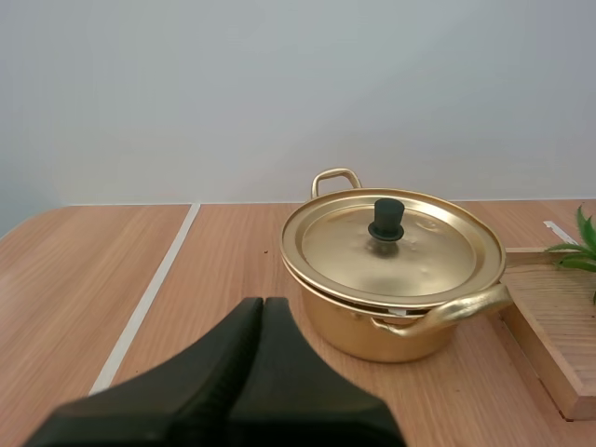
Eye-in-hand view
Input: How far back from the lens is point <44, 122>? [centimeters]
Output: About 44.0cm.
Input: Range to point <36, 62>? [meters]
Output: About 0.405m.
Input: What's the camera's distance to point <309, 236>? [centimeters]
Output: About 29.2cm.
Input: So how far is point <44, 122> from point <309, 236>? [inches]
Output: About 15.0in.
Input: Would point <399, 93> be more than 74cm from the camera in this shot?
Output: No.
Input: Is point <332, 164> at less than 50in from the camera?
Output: Yes.
